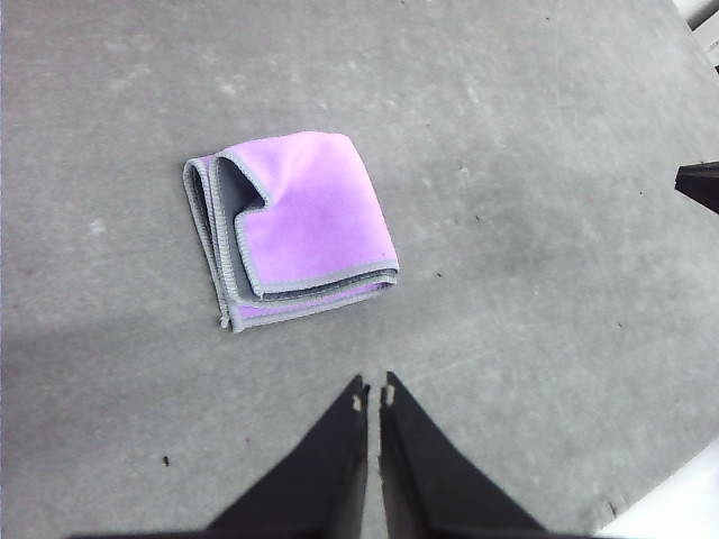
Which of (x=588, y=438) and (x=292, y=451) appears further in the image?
(x=588, y=438)

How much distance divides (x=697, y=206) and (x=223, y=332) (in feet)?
1.962

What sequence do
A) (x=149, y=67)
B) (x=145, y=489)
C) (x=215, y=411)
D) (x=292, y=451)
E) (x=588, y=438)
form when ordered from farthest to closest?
(x=588, y=438)
(x=149, y=67)
(x=215, y=411)
(x=145, y=489)
(x=292, y=451)

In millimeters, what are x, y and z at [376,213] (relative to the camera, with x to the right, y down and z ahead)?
(2, -41, 384)

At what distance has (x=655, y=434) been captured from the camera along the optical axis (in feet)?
1.454

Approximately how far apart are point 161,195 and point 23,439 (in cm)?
15.4

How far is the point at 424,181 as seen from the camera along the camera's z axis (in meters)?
0.433

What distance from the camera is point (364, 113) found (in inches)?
17.04

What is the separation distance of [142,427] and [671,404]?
0.442 meters

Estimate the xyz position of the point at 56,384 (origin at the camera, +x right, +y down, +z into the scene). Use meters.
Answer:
(-0.161, 0.059, 0.260)

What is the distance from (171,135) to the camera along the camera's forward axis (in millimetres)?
344

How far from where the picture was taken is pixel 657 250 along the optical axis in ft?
1.822

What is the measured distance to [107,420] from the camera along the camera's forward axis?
0.865ft

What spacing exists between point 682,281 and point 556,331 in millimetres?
216

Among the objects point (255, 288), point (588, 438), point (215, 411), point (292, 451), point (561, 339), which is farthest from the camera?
point (561, 339)

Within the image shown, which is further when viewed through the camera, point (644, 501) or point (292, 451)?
point (644, 501)

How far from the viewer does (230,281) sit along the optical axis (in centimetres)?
31.0

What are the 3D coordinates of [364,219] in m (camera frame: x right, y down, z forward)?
(-0.007, -0.036, 0.376)

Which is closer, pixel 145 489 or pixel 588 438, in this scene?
pixel 145 489

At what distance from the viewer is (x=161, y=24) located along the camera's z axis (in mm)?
375

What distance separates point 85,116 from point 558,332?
1.274 ft

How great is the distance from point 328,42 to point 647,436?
1.433ft

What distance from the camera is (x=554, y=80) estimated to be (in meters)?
0.597
